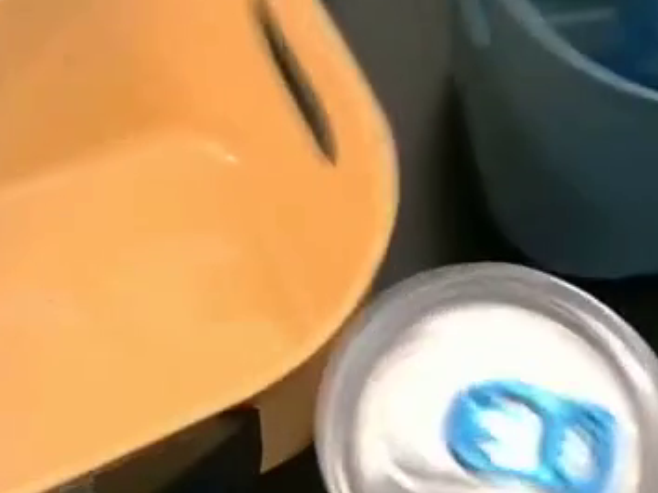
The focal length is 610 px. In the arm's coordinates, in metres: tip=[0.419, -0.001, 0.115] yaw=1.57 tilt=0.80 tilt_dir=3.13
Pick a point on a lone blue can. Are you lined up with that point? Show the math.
Lone blue can: at (497, 438)
Where the gripper would land if lowered vertically: (470, 434)
Error right in the image ≈ 0.003 m
Error up in the image ≈ -0.005 m
Image right, in the arm's axes = (cos(yaw), sin(yaw)) = (cos(1.57), sin(1.57)) = (0.001, 1.000)
Image up, in the arm's axes = (-sin(yaw), cos(yaw)) = (-1.000, 0.001)
Move = error right × image right + error up × image up = 0.003 × (0.001, 1.000) + (-0.005) × (-1.000, 0.001) = (0.005, 0.003) m
New position = tip + move = (0.419, -0.001) + (0.005, 0.003) = (0.424, 0.002) m
Length of the move = √(0.005² + 0.003²) = 0.006 m
Lined up (within 0.02 m)? 0.006 < 0.02, so yes
